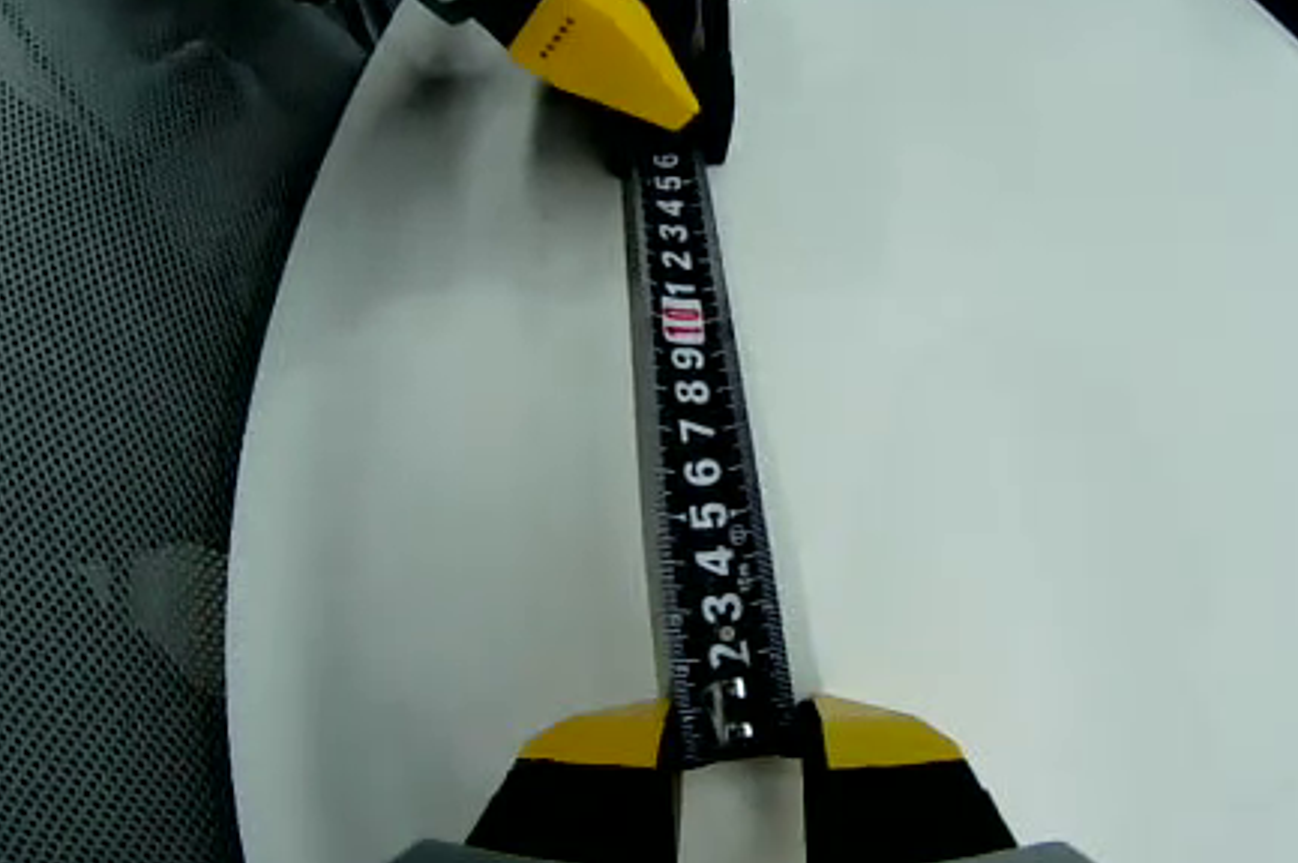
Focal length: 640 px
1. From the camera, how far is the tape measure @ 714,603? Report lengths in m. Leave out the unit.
0.122
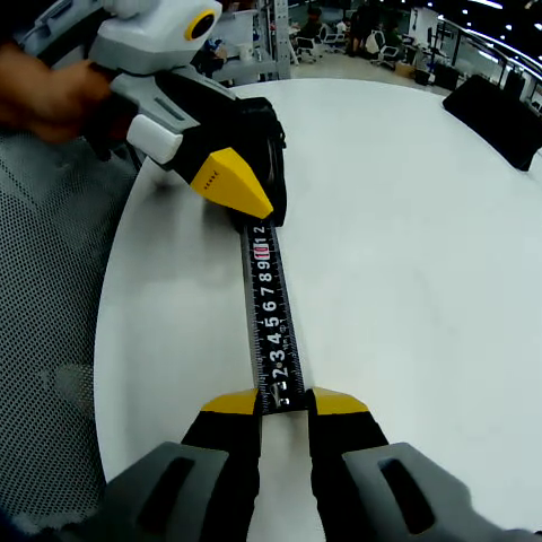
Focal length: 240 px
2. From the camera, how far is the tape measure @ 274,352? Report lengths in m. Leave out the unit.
0.122
